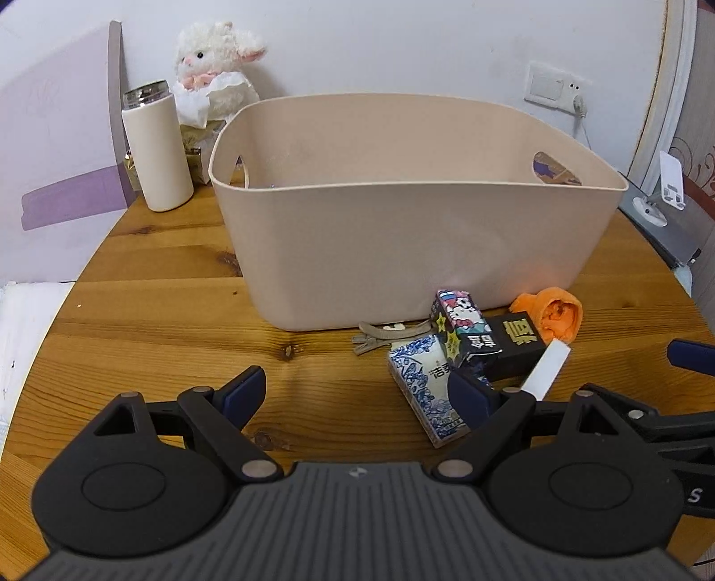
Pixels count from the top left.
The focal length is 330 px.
The photo places the surface at (x=569, y=73) at a depth of forty-eight centimetres.
Looking at the surface at (x=458, y=425) and the surface at (x=628, y=153), the camera sits closer to the surface at (x=458, y=425).
The z-distance from the camera to the surface at (x=363, y=434) is eighteen centimetres.
The surface at (x=334, y=210) and the surface at (x=458, y=425) sit about thirteen centimetres from each other.
Of the surface at (x=381, y=132) and the surface at (x=383, y=221), the one in front from the camera's view is the surface at (x=383, y=221).
